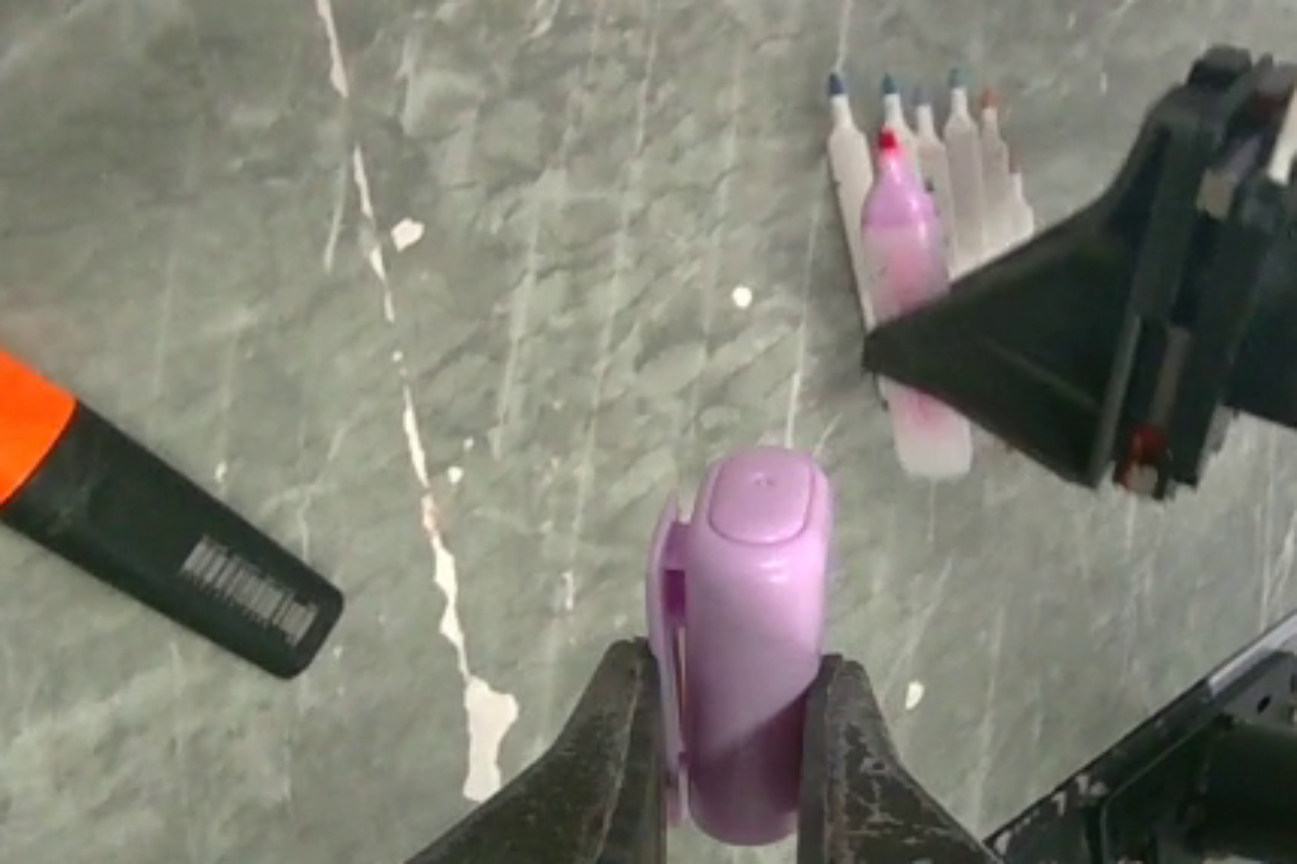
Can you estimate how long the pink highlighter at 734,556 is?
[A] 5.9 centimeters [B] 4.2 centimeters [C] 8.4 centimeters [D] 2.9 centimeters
[B]
